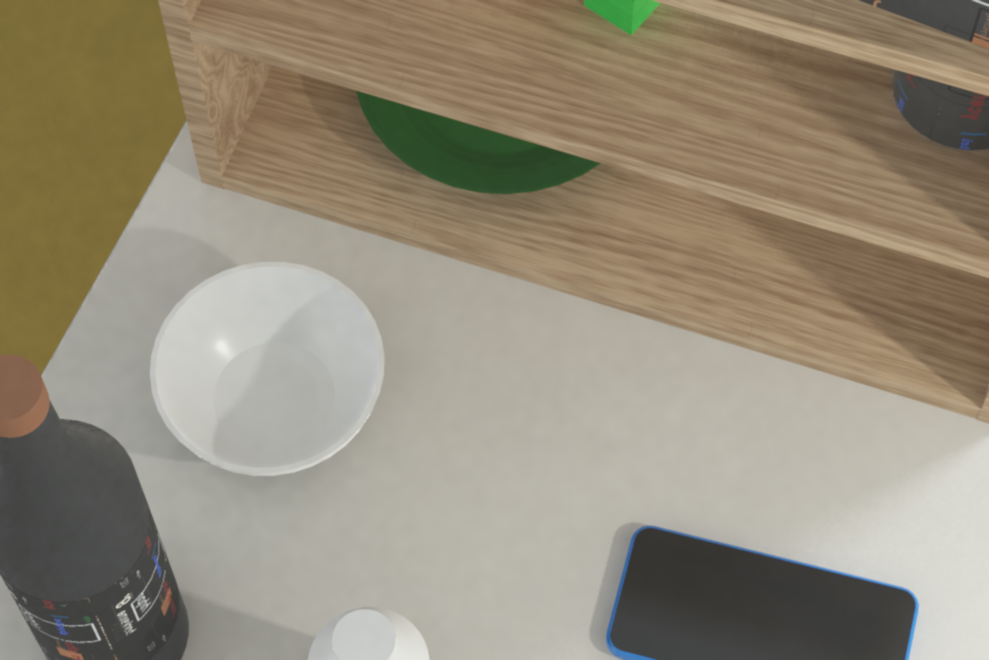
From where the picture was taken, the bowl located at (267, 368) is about 1.31 m away.
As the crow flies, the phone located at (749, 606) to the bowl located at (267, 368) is 0.29 m.
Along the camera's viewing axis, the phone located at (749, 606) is 1.24 m out.
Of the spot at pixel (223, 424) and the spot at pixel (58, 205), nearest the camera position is the spot at pixel (223, 424).
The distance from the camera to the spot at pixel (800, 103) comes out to 1.19 m.
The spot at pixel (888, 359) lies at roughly 1.30 m from the camera.
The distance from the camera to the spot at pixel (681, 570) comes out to 1.25 m.
